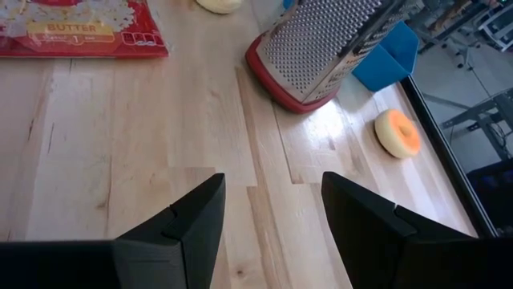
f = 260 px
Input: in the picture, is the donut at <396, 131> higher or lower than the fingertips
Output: higher
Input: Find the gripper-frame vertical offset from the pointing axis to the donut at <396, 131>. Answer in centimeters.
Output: down 6.8 cm
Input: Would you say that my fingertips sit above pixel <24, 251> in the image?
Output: yes
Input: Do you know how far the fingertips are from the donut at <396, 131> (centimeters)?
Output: 35.4 cm
